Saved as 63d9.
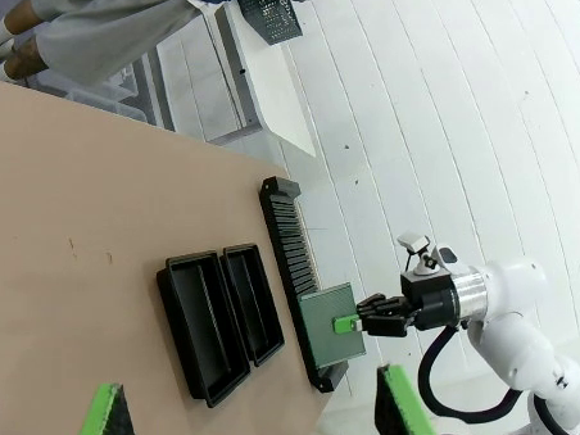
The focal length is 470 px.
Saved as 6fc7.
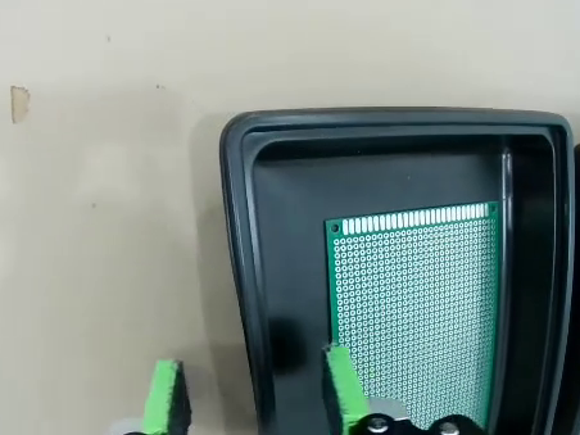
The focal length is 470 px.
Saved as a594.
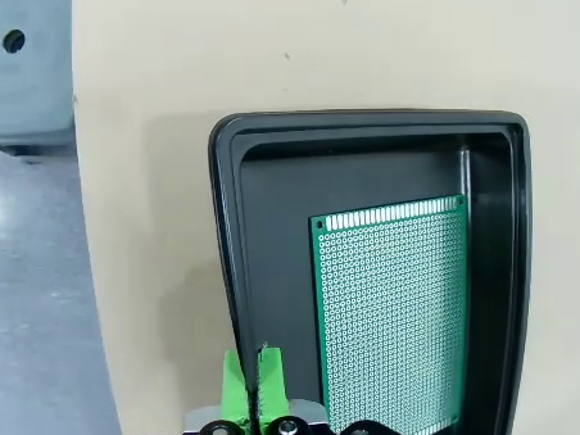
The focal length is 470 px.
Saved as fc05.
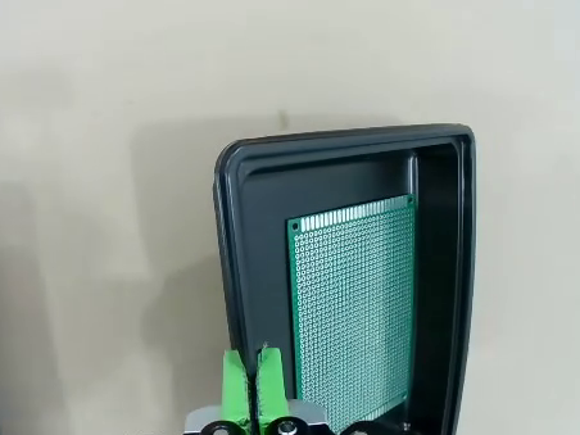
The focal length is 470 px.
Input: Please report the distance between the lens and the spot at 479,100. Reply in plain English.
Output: The depth is 0.9 feet.
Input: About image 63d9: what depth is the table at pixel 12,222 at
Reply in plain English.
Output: It's 1.2 feet away.
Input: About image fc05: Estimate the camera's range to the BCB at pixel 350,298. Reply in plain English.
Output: About 0.6 feet from the camera.
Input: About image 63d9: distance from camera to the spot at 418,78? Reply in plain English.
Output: 6.6 feet, roughly.
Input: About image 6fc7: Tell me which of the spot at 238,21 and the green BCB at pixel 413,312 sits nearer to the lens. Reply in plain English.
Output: The spot at 238,21 sits closer.
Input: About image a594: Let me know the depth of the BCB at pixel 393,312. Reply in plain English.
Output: The depth is 0.6 feet.
